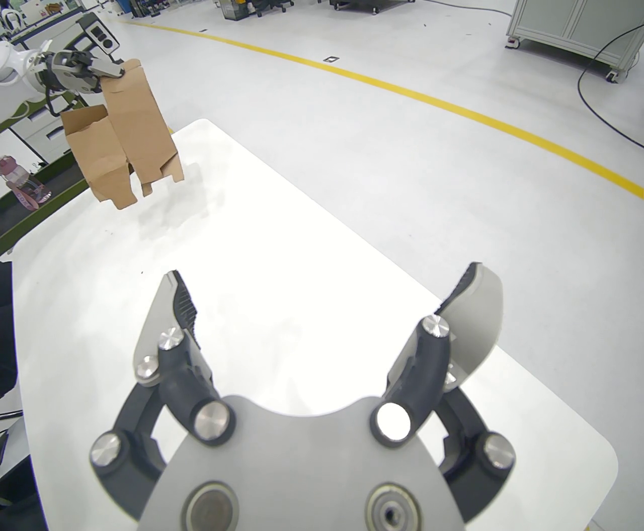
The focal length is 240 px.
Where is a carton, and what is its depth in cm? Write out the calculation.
Position in the image: (126, 133)
Opposite edges: (74, 157), (162, 118)
Size in the image = √((162 - 74)² + (157 - 118)²) = 96 px
True size ≈ 15.3 cm
Distance from the camera = focal length · true size / size in the image = 240 · 15.3 / 96 = 38.2 cm
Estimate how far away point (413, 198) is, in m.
1.21
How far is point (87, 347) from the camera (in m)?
0.36
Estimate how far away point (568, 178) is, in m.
1.15
